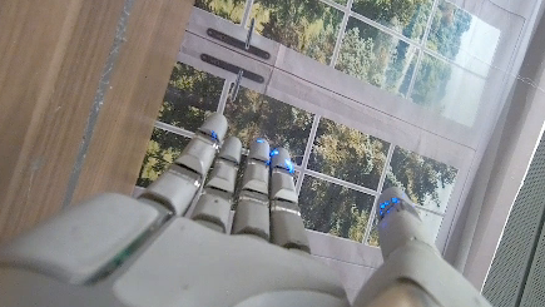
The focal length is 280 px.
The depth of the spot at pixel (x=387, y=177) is 63.9 centimeters.
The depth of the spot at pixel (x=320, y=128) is 60.4 centimeters.
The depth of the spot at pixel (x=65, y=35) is 21.1 centimeters.
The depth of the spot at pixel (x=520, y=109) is 66.9 centimeters.
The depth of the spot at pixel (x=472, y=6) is 64.8 centimeters.
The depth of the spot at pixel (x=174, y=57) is 52.8 centimeters.
